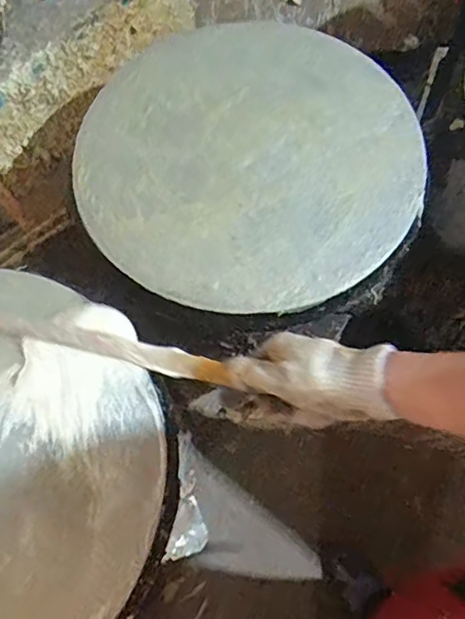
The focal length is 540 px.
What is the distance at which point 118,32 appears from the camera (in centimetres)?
77.3

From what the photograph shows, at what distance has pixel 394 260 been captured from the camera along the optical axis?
0.56 meters

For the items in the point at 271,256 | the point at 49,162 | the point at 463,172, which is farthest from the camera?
the point at 49,162

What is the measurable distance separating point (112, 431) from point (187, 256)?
0.614 feet

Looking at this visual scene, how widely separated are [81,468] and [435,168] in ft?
1.85

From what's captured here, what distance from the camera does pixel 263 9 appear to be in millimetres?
1167

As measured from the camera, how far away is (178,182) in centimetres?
58.2

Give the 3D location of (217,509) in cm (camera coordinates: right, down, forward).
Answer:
(-3.7, 47.7, 130.4)

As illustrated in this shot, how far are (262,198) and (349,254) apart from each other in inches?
4.28

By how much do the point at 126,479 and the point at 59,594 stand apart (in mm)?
101

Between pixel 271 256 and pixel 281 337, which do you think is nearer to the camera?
pixel 281 337

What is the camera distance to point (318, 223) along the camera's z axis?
568 mm

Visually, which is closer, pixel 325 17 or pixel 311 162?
pixel 311 162

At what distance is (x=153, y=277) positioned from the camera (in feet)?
1.80

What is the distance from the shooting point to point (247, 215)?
570 mm

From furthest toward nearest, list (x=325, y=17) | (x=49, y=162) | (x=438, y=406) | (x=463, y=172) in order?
(x=325, y=17), (x=49, y=162), (x=463, y=172), (x=438, y=406)

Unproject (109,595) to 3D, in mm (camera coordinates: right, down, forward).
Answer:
(-100, 233, 446)

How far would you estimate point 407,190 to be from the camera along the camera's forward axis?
1.933ft

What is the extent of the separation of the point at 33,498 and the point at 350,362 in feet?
0.96

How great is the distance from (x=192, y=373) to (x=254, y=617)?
3.072 feet

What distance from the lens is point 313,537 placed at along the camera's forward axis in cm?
133.4

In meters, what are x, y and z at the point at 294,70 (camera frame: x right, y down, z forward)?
(0.075, -0.289, 0.644)

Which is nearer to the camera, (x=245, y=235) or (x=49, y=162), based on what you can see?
(x=245, y=235)
